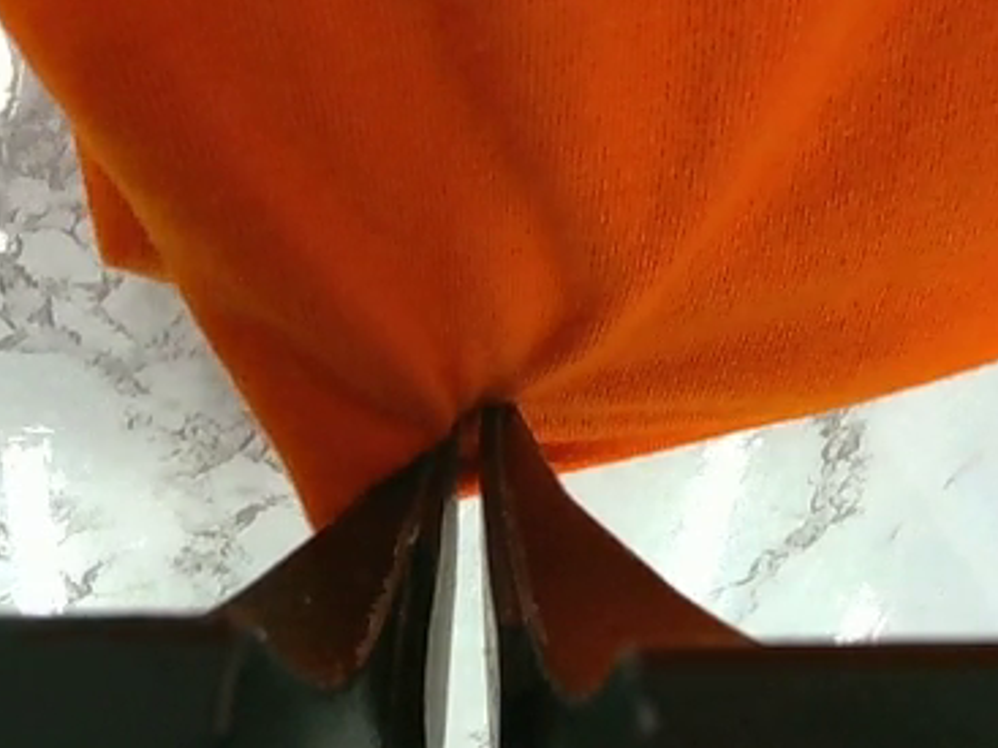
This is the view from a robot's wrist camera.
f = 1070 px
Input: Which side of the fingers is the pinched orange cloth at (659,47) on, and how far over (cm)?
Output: 2.3 cm to the right.
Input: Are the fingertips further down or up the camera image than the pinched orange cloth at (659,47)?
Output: Down.
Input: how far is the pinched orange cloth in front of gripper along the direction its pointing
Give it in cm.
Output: About 1.8 cm.
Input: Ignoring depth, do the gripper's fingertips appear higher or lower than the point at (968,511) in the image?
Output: Higher.
